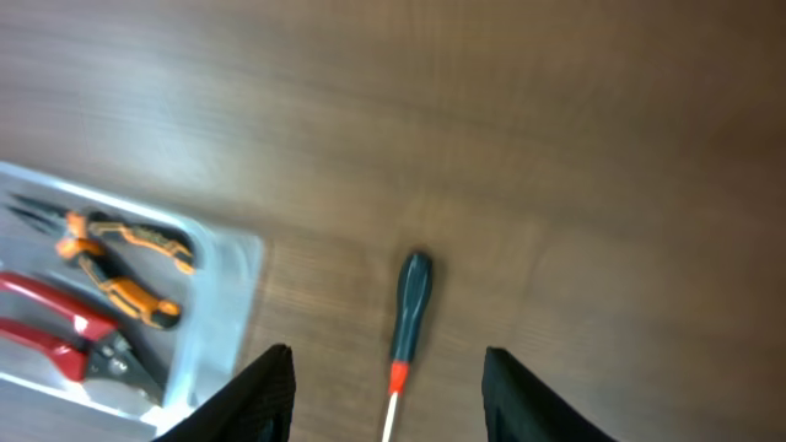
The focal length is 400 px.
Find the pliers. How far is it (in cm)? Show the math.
Pixel: (100, 357)
Endpoints: (61, 372), (94, 312)
Apparent span = √((94 - 61)² + (372 - 312)²) = 68 px
Actual span ≈ 4.7 cm
Distance = focal length · actual span / apparent span = 400 · 4.7 / 68 = 27.6 cm
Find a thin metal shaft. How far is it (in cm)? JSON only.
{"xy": [394, 397], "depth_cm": 27.8}
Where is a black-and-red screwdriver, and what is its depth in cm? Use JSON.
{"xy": [415, 270], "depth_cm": 26.6}
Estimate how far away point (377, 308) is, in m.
0.28
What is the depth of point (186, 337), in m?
0.29
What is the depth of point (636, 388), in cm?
27.0
